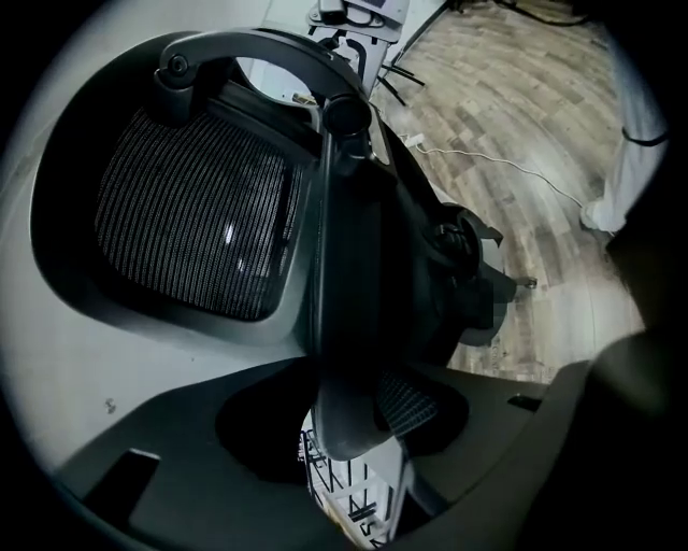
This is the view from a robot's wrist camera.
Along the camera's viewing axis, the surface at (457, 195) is 90.7 cm out.
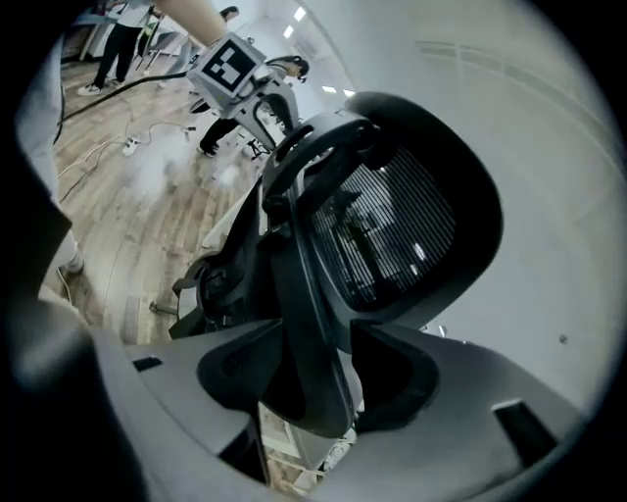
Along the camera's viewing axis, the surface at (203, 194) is 120.7 cm out.
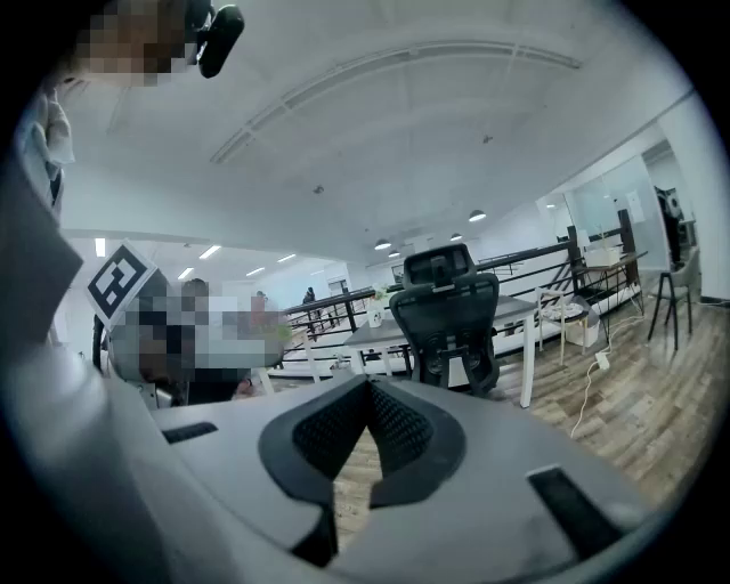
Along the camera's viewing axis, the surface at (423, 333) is 81.9 cm out.
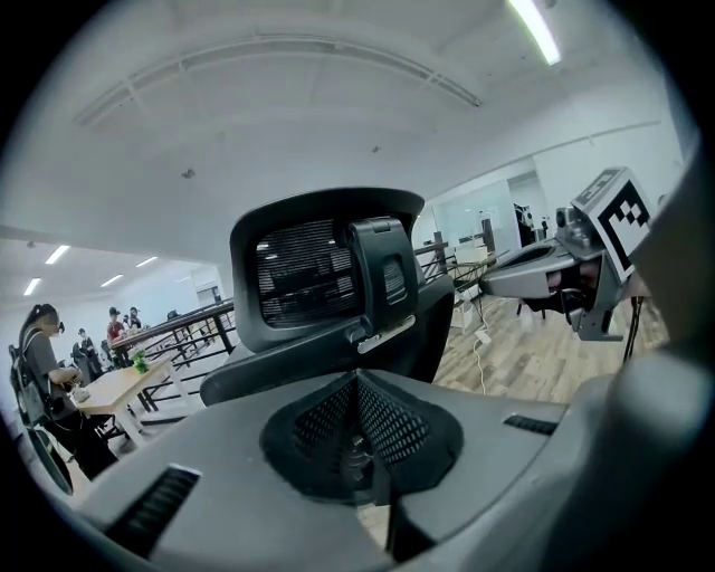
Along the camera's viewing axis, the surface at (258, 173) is 248.3 cm out.
